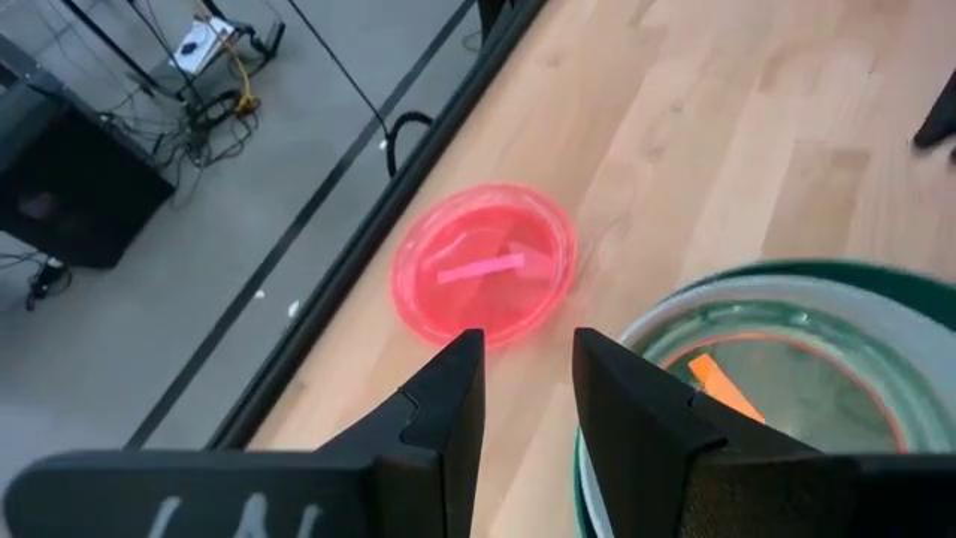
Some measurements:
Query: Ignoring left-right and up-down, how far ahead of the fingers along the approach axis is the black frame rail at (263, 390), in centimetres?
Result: 24.4 centimetres
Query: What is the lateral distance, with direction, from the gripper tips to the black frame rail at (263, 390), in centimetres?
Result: 19.2 centimetres to the left
